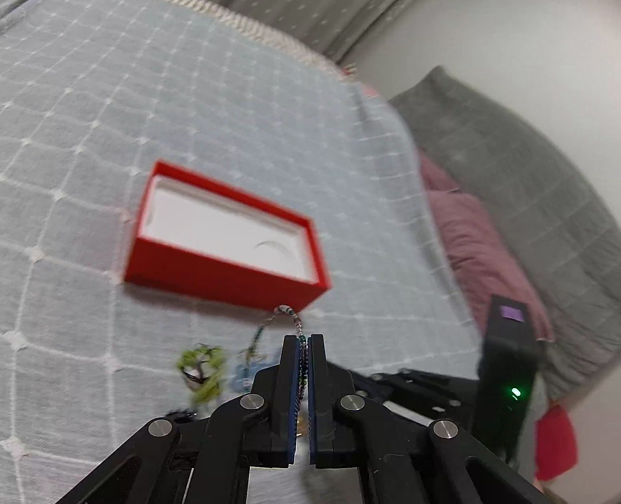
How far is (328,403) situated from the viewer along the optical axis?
7.8 cm

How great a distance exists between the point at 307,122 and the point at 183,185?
0.560 metres

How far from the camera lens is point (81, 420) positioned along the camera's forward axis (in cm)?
11.3

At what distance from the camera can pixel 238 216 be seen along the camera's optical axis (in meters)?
0.280

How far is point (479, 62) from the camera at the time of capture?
4.218 ft

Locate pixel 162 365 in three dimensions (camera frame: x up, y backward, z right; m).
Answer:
(-0.080, -0.178, -0.105)

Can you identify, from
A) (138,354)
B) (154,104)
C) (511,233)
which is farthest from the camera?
(511,233)

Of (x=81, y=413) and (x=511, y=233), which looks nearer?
(x=81, y=413)

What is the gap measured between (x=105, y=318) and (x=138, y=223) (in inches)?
2.86

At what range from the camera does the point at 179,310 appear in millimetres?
217

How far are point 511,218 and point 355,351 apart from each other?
970 millimetres

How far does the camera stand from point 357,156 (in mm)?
779

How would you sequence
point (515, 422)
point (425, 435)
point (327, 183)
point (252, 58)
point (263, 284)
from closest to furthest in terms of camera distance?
point (425, 435), point (515, 422), point (263, 284), point (327, 183), point (252, 58)

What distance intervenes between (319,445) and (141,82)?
1.879 ft

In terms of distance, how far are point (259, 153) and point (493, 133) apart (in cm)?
117.2

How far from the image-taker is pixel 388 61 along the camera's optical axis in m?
1.824

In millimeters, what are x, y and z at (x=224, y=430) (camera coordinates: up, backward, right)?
(-47, -64, -23)

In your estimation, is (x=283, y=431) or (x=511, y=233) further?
(x=511, y=233)

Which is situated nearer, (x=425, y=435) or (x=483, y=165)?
(x=425, y=435)

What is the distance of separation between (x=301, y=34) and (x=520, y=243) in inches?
83.58

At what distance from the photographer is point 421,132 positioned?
1331mm

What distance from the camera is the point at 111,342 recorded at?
0.161 metres

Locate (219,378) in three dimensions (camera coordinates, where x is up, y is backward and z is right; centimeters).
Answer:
(-9.6, -20.1, -7.0)
